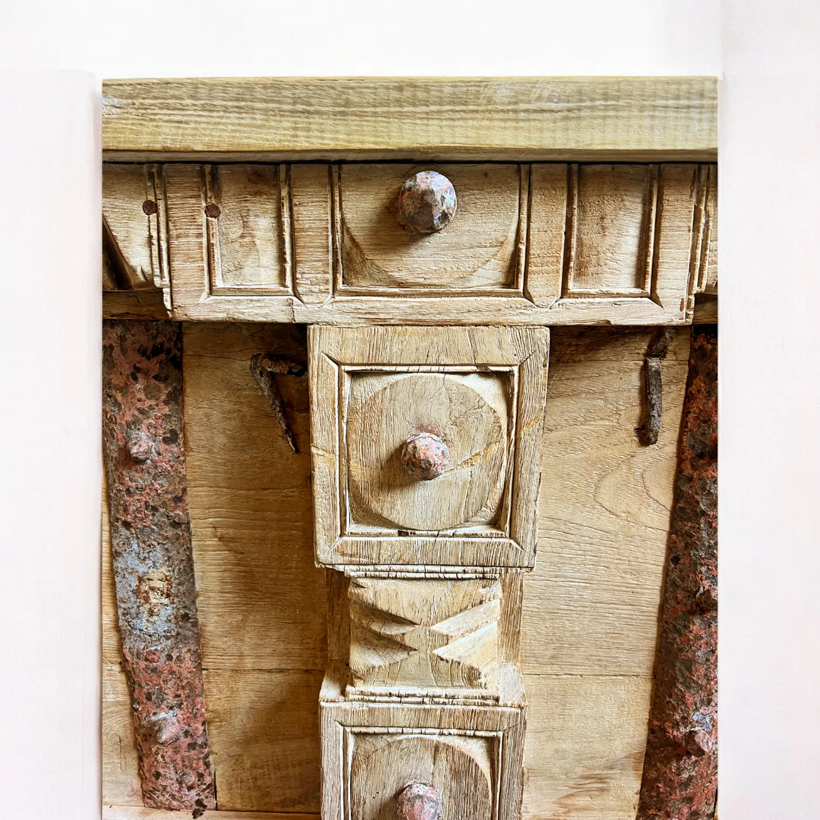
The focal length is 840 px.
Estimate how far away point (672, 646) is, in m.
0.908
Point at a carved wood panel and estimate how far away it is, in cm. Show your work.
Position in the image: (411, 269)
Edges: (111, 232), (714, 248)
Apparent size = √((714 − 111)² + (248 − 232)²) = 603 px
Actual size ≈ 54.1 cm
Depth = focal length × actual size / apparent size = 840 × 54.1 / 603 = 75.4 cm
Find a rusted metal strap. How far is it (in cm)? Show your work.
Position in the image: (156, 557)
Edges: (135, 324), (176, 808)
Apparent size = √((176 − 135)² + (808 − 324)²) = 486 px
Actual size ≈ 52.4 cm
Depth = focal length × actual size / apparent size = 840 × 52.4 / 486 = 90.6 cm
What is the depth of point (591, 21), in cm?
73.4
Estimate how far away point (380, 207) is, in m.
0.745
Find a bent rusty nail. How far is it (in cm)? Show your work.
Position in the image: (271, 389)
Edges: (269, 353), (294, 452)
Apparent size = √((294 − 269)² + (452 − 353)²) = 102 px
Actual size ≈ 10.5 cm
Depth = focal length × actual size / apparent size = 840 × 10.5 / 102 = 86.5 cm
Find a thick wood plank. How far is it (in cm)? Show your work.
Position in the image: (412, 116)
Edges: (102, 121), (712, 116)
Apparent size = √((712 − 102)² + (121 − 116)²) = 610 px
Actual size ≈ 51.6 cm
Depth = focal length × actual size / apparent size = 840 × 51.6 / 610 = 71.1 cm
